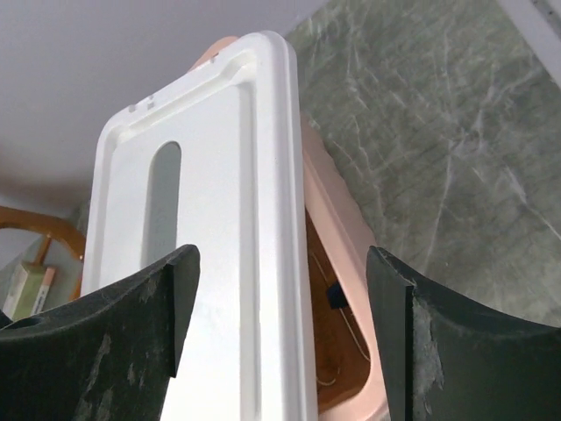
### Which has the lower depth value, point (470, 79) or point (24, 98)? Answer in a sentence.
Of point (24, 98) and point (470, 79), the one nearer the lens is point (470, 79).

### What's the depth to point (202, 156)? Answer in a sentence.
Seen from the camera, point (202, 156) lies at a depth of 10.4 in.

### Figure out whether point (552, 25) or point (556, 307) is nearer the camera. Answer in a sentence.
Comparing point (556, 307) and point (552, 25), the smaller distance from the camera belongs to point (556, 307).

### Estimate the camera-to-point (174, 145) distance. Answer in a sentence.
The range from the camera to point (174, 145) is 11.5 in.

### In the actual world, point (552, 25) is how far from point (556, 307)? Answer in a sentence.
Taking depth into account, point (552, 25) and point (556, 307) are 8.9 in apart.

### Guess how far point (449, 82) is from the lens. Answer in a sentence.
The camera sees point (449, 82) at a depth of 13.1 in.

